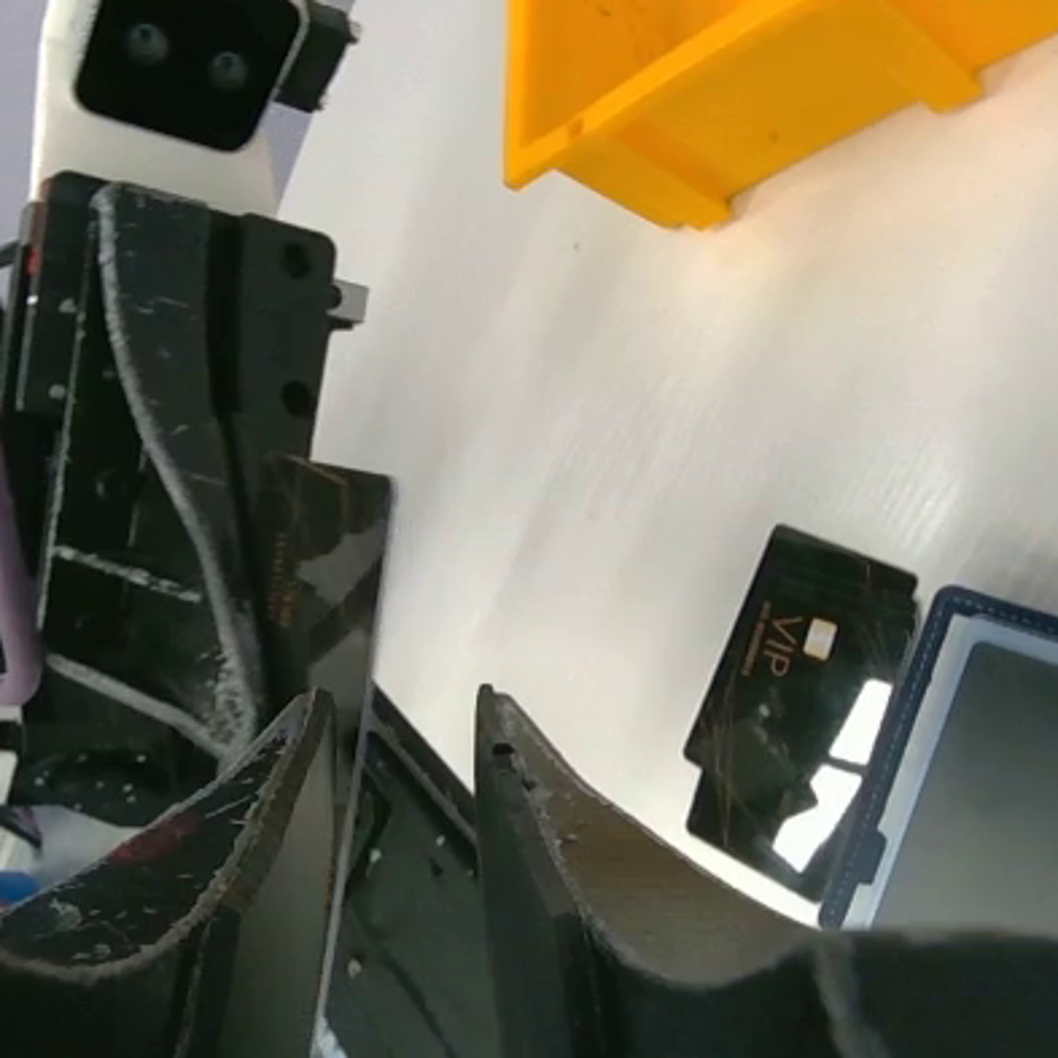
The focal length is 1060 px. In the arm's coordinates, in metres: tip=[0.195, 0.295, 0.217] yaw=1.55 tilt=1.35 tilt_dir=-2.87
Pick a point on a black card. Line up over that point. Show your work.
Black card: pixel (782, 741)
Spot straight below the gripper: (994, 814)
Error right in the image ~ -0.067 m
Error up in the image ~ 0.030 m
Image right, in the arm's axes = (cos(yaw), sin(yaw)) = (cos(1.55), sin(1.55)) = (0.021, 1.000)
Image up, in the arm's axes = (-sin(yaw), cos(yaw)) = (-1.000, 0.021)
Move = error right * image right + error up * image up = -0.067 * (0.021, 1.000) + 0.030 * (-1.000, 0.021) = (-0.031, -0.066) m
Goal = tip + move = (0.195, 0.295) + (-0.031, -0.066) = (0.164, 0.229) m
Length of the move = sqrt((-0.031)**2 + (-0.066)**2) = 0.073 m
Lined up already (within 0.02 m)? 0.073 >= 0.02, so no
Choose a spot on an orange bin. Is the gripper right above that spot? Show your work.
Orange bin: pixel (690, 55)
Spot straight below the gripper: (994, 814)
Error right in the image ~ -0.018 m
Error up in the image ~ 0.210 m
Image right, in the arm's axes = (cos(yaw), sin(yaw)) = (cos(1.55), sin(1.55)) = (0.021, 1.000)
Image up, in the arm's axes = (-sin(yaw), cos(yaw)) = (-1.000, 0.021)
Move = error right * image right + error up * image up = -0.018 * (0.021, 1.000) + 0.210 * (-1.000, 0.021) = (-0.210, -0.014) m
Goal = tip + move = (0.195, 0.295) + (-0.210, -0.014) = (-0.015, 0.281) m
Length of the move = sqrt((-0.210)**2 + (-0.014)**2) = 0.210 m
Lined up (within 0.02 m)? 0.210 >= 0.02, so no
